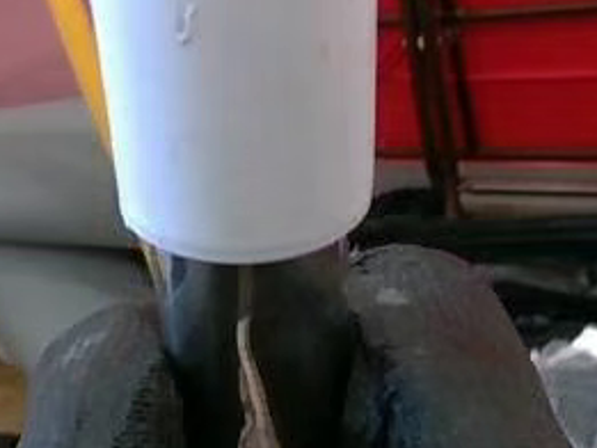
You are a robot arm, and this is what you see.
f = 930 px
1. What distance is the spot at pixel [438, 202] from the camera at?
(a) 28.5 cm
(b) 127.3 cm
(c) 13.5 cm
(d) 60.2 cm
b
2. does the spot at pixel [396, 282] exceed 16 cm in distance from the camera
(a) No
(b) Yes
a
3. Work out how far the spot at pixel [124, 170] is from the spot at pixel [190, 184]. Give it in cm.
0.8 cm
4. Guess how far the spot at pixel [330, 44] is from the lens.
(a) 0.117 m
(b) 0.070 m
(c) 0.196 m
b
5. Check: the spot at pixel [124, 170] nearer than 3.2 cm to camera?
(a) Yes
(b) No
b
